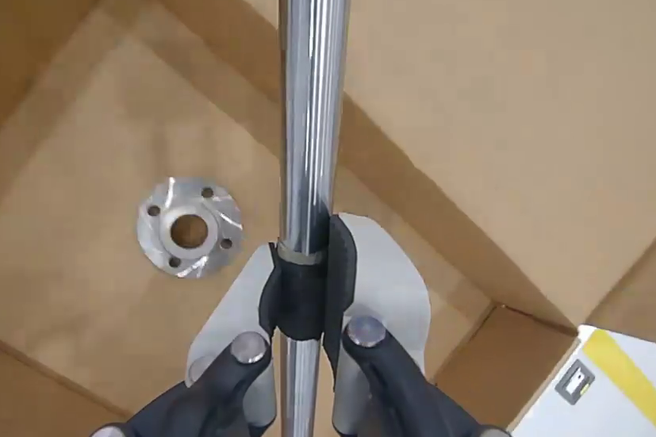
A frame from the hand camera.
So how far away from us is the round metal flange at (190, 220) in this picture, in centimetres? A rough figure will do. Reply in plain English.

The estimated depth of the round metal flange at (190, 220) from the camera is 22 centimetres.

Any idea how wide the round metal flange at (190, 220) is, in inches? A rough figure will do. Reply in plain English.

The estimated width of the round metal flange at (190, 220) is 2 inches.

